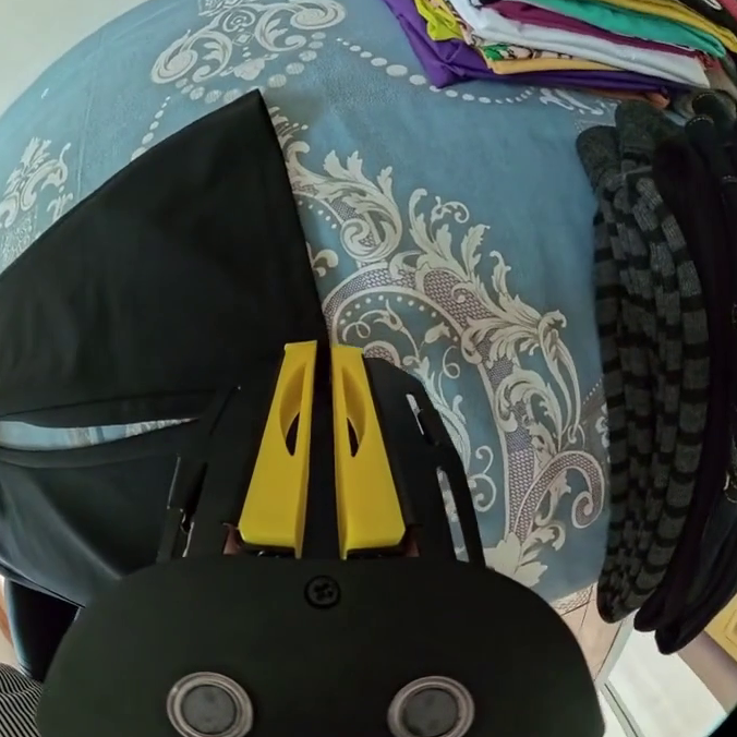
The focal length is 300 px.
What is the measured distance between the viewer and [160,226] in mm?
177

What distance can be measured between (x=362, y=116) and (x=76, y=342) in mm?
292

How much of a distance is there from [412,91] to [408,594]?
292 mm

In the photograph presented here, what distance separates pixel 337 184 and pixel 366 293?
7.9 centimetres

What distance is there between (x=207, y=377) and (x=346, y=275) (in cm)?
11.1

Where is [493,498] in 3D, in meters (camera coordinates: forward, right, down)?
(0.182, 0.083, 0.084)

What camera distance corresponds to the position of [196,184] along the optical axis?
0.586 ft

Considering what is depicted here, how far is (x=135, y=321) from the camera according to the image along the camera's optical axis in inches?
6.97

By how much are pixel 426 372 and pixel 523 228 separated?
120 mm

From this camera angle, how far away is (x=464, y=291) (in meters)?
0.18

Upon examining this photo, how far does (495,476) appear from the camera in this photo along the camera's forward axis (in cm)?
18.2

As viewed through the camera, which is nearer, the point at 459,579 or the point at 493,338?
the point at 459,579

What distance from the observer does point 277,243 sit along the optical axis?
182 mm

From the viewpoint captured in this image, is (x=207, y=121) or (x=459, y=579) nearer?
(x=459, y=579)

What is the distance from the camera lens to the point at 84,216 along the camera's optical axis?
0.584 feet

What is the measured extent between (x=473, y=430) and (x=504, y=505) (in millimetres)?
57

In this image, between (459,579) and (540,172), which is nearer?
(459,579)

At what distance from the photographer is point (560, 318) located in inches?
7.22

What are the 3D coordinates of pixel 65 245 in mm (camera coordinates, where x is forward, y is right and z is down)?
(177, -276, -113)

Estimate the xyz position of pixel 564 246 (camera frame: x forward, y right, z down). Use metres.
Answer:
(0.182, 0.140, -0.082)

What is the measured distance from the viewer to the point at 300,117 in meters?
0.18
